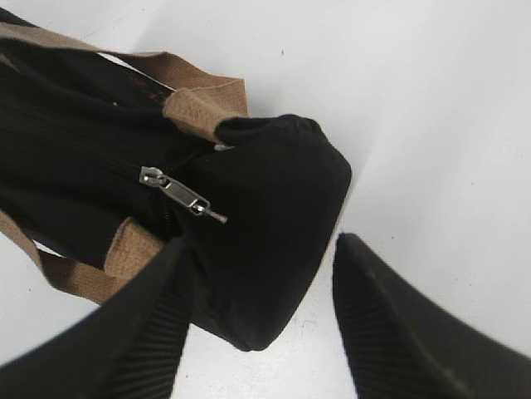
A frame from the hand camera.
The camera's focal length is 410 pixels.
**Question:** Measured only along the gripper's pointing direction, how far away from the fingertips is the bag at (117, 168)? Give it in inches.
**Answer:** 2.4 inches.

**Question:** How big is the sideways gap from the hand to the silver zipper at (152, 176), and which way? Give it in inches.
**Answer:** 1.7 inches to the left.

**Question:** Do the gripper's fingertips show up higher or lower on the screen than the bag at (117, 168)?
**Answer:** Lower.

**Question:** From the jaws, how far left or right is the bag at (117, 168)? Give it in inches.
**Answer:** 2.3 inches to the left.

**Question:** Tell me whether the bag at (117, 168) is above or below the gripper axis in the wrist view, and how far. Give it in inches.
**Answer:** 0.4 inches up.

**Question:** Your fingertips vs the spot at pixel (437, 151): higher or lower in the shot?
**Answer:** Lower.

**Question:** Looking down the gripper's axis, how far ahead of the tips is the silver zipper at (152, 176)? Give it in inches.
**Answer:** 2.1 inches.

